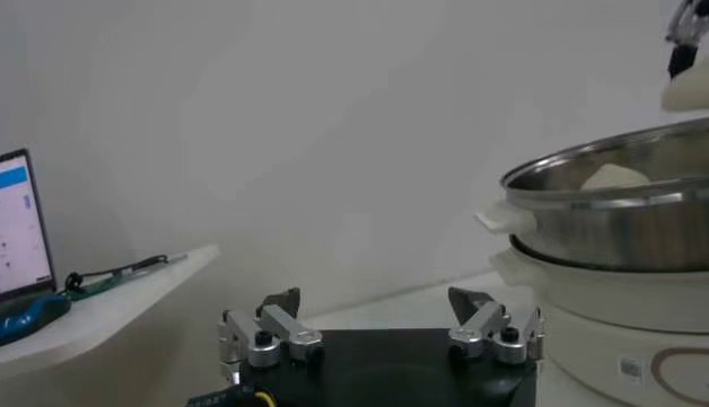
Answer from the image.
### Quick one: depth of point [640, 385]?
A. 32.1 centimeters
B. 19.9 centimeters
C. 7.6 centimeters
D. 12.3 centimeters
A

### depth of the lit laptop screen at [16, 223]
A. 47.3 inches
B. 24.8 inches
B

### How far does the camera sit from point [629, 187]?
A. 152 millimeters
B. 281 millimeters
B

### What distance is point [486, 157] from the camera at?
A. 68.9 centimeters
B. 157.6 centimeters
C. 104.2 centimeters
A

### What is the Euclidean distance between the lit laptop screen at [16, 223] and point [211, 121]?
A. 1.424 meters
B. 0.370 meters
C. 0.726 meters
B

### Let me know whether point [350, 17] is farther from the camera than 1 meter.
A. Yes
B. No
B

